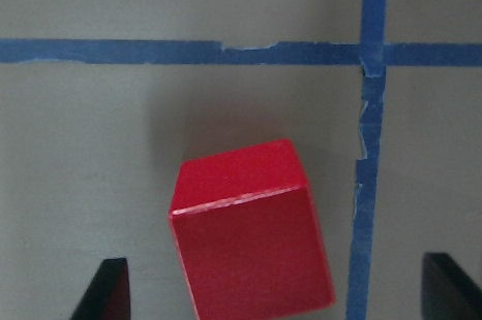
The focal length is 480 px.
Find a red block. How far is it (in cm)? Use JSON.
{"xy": [244, 222], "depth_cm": 15.9}
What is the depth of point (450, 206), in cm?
21.5
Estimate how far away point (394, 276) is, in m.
0.221
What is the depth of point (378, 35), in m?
0.198
